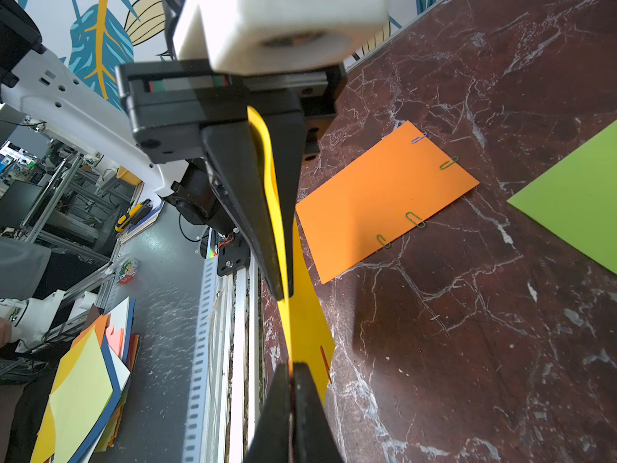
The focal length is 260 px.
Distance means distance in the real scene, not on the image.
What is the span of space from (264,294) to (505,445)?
0.29 metres

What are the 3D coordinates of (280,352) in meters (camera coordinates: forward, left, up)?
(0.339, 0.039, -0.147)

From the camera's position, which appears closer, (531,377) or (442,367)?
(531,377)

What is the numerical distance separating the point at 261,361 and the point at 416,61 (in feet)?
1.64

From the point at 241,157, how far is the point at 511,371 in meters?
0.26

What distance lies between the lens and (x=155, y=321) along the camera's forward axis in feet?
1.66

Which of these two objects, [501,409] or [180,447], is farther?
[180,447]

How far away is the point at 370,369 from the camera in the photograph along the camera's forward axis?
0.28 m

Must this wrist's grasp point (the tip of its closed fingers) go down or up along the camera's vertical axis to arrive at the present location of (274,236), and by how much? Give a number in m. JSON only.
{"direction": "up", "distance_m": 0.048}

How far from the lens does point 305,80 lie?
12.3 cm

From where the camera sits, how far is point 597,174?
25.2 centimetres

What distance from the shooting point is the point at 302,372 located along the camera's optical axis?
3.33 inches

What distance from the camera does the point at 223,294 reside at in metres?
0.44

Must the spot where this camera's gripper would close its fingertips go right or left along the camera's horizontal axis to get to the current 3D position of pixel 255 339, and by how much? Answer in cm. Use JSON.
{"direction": "left", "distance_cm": 7.1}

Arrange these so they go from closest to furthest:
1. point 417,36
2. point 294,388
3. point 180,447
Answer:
point 294,388
point 180,447
point 417,36

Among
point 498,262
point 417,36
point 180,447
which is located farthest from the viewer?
point 417,36

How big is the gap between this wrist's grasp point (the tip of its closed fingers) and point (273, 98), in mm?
106

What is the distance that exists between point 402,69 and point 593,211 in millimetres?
330

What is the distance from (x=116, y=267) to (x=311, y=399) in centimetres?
76.4

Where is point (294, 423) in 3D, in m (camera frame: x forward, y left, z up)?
(0.072, 0.004, -0.049)

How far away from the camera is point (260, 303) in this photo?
0.40 metres

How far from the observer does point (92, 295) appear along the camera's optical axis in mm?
699

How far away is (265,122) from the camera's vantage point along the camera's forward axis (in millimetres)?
110

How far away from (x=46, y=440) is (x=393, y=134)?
80.3cm

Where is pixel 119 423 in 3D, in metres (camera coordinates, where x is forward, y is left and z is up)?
(0.425, 0.325, -0.307)

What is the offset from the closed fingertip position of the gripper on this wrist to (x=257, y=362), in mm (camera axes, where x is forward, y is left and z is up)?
(257, 65, -117)
